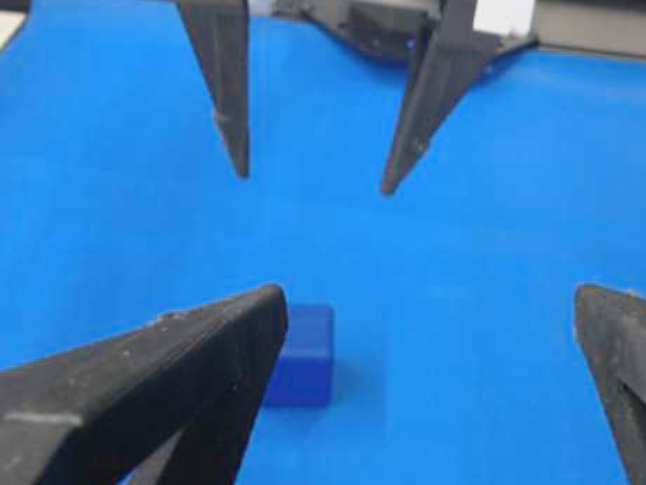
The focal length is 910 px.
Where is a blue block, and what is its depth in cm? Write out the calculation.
Pixel: (304, 369)
Edge pixels: (297, 406), (304, 305)
Apparent size = sqrt((304 - 297)**2 + (406 - 305)**2) = 101 px
True size ~ 5.2 cm
Distance from the camera = focal length * true size / apparent size = 910 * 5.2 / 101 = 46.9 cm
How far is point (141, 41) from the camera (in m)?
0.70
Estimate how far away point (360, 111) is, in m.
0.68
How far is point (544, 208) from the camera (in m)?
0.63
